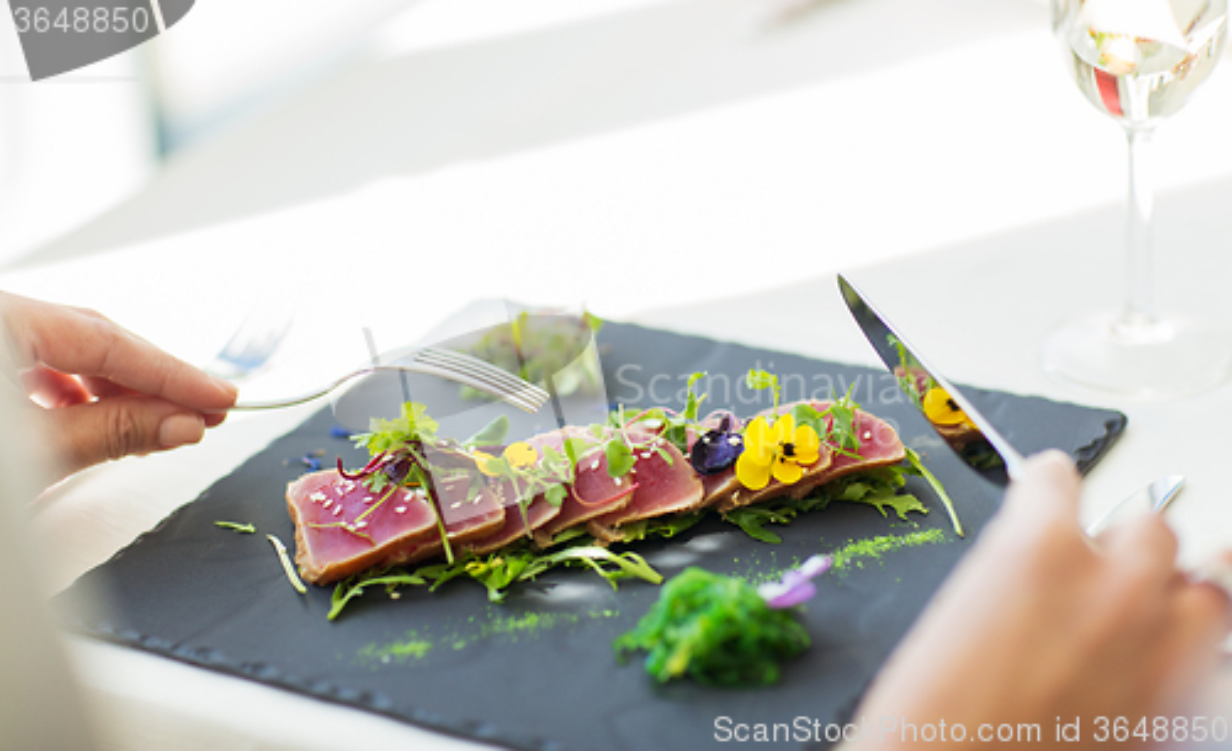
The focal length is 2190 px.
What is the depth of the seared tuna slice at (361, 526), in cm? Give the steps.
Edges: (290, 518), (436, 518)
Actual size ≈ 5.1 cm
Apparent size = 436 - 290 = 146 px
Distance = focal length * actual size / apparent size = 2190 * 5.1 / 146 = 76.5 cm
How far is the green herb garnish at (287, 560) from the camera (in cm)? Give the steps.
Edges: (272, 533), (303, 594)
Actual size ≈ 2.4 cm
Apparent size = sqrt((303 - 272)^2 + (594 - 533)^2) = 68 px
Distance = focal length * actual size / apparent size = 2190 * 2.4 / 68 = 77.3 cm
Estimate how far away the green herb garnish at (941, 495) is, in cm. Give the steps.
Edges: (907, 446), (964, 533)
Actual size ≈ 3.7 cm
Apparent size = sqrt((964 - 907)^2 + (533 - 446)^2) = 104 px
Distance = focal length * actual size / apparent size = 2190 * 3.7 / 104 = 77.9 cm
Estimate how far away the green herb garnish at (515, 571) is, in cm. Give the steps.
Edges: (331, 596), (643, 558)
Actual size ≈ 10.7 cm
Apparent size = sqrt((643 - 331)^2 + (596 - 558)^2) = 314 px
Distance = focal length * actual size / apparent size = 2190 * 10.7 / 314 = 74.6 cm
